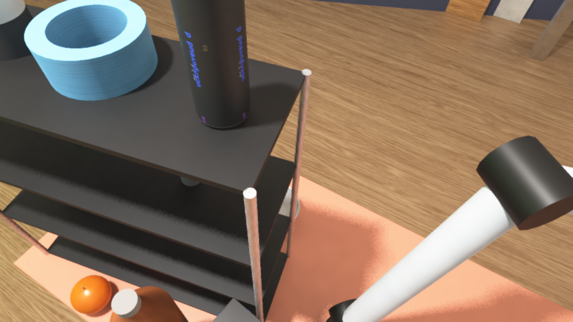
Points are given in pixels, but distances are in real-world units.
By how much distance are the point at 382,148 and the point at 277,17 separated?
4.523ft

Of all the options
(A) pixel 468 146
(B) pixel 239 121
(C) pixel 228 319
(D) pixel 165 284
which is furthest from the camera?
(A) pixel 468 146

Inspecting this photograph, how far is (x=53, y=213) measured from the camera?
651 mm

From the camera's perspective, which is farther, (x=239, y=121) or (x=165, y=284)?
(x=165, y=284)

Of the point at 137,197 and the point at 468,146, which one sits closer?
the point at 137,197

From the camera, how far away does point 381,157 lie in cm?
193.5

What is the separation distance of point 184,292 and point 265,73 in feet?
1.74

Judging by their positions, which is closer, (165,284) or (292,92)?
(292,92)

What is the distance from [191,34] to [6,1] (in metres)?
0.24

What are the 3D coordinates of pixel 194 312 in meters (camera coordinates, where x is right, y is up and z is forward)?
(-0.182, -0.302, 0.722)

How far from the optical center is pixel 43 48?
33.1 centimetres

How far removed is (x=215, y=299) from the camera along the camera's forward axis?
73.0 cm

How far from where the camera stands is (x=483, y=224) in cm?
34.6

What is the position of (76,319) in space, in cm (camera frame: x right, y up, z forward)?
(-80.7, -61.1, 139.5)

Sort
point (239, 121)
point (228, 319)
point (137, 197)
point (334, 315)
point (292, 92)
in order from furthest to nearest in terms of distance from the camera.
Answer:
point (334, 315), point (228, 319), point (137, 197), point (292, 92), point (239, 121)

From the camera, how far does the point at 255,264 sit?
411mm

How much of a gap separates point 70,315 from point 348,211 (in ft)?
3.99

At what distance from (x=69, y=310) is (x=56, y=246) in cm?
82.0

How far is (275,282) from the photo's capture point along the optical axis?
75.7 centimetres

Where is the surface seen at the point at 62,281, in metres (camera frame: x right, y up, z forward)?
(-0.461, -0.249, 0.749)

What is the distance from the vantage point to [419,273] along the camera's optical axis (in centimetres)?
43.0

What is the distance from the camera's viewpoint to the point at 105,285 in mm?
700

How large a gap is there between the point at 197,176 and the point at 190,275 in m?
0.34
